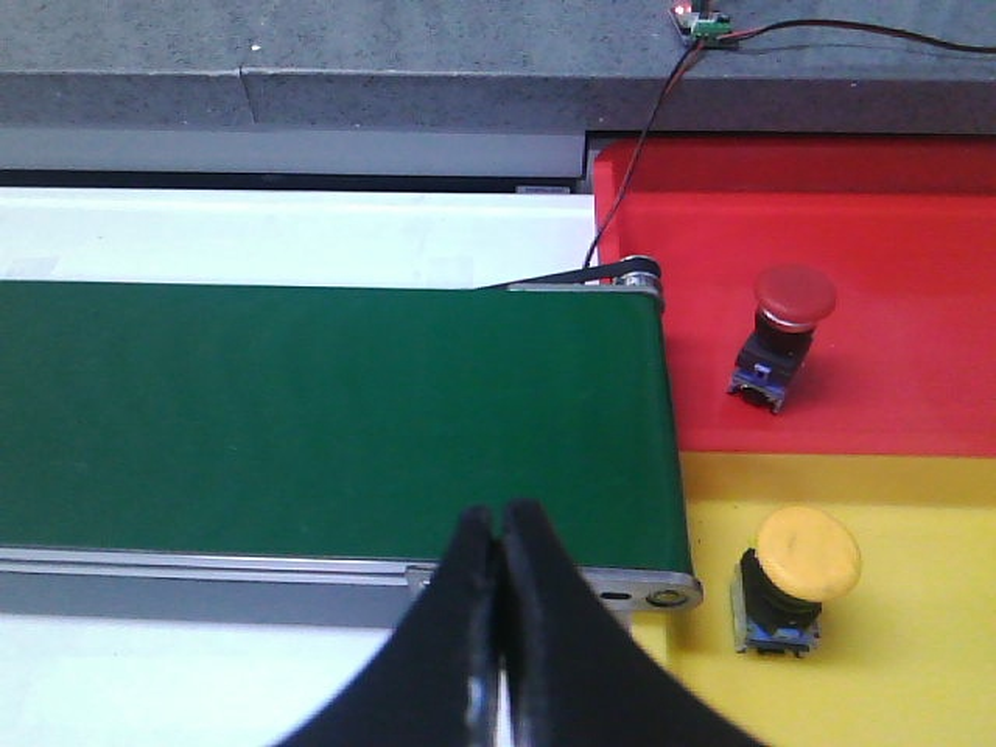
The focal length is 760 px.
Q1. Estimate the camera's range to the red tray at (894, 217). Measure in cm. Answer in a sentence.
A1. Relative to the camera, the red tray at (894, 217) sits at a depth of 52.0 centimeters.

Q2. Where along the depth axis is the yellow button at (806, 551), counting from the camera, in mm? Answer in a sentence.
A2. The camera is separated from the yellow button at (806, 551) by 290 millimeters.

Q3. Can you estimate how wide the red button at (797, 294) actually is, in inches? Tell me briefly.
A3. Width-wise, the red button at (797, 294) comes in at 1.4 inches.

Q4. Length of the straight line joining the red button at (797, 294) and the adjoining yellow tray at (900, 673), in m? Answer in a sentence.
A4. Measured point to point, the red button at (797, 294) and the adjoining yellow tray at (900, 673) are 0.172 meters apart.

